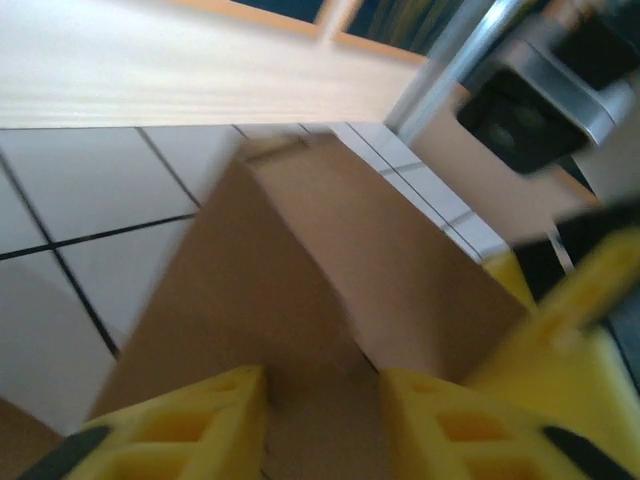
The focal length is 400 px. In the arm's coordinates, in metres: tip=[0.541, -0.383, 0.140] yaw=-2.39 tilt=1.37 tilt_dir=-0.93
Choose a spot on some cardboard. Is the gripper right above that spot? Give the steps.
Cardboard: at (307, 267)
Going straight down, the gripper lands at: (324, 386)
Gap right in the image ~ -0.016 m
Gap up in the image ~ 0.014 m
Image right, in the arm's axes = (cos(yaw), sin(yaw)) = (cos(-2.39), sin(-2.39)) = (-0.731, -0.683)
Image up, in the arm's axes = (-sin(yaw), cos(yaw)) = (0.683, -0.731)
Move = gap right * image right + gap up * image up = -0.016 * (-0.731, -0.683) + 0.014 * (0.683, -0.731) = (0.021, 0.001) m
Target = tip + move = (0.541, -0.383) + (0.021, 0.001) = (0.562, -0.382) m
Distance to move = sqrt(0.021**2 + 0.001**2) = 0.021 m
Lined up (within 0.02 m)? 0.021 >= 0.02, so no
